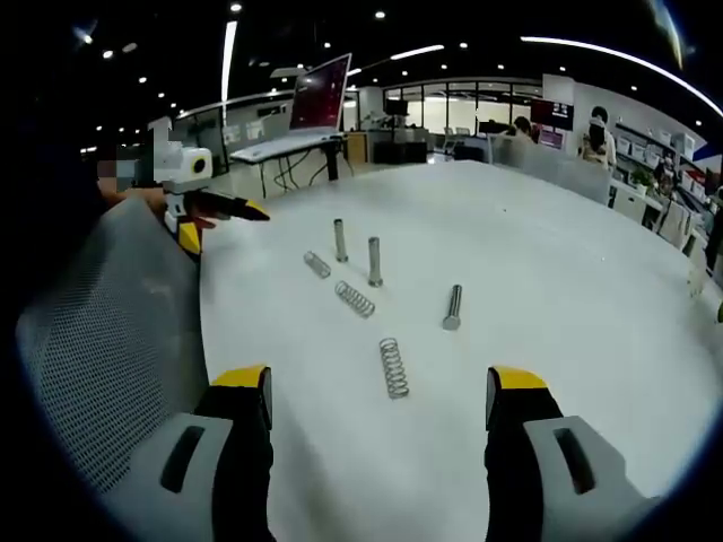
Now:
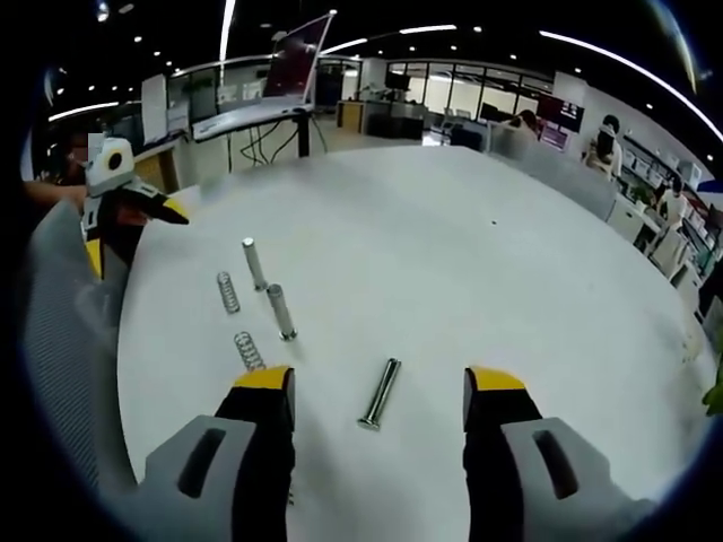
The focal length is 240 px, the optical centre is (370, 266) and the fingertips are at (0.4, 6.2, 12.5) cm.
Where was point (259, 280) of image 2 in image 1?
[342, 254]
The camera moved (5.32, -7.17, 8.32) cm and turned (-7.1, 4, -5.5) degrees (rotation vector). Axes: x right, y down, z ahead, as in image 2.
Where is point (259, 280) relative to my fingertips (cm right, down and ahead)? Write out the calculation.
Same point in image 1: (342, 254)
Lens distortion: too large to triangulate
Estimated depth ≈ 22.3 cm
Right of the camera ≈ -11.2 cm
Down from the camera ≈ 1.4 cm
Offset = (right, down, depth) - fingertips = (-11.2, 1.4, 22.3) - (0.4, 6.2, 12.5) = (-11.6, -4.8, 9.8) cm
Between the fingers? no
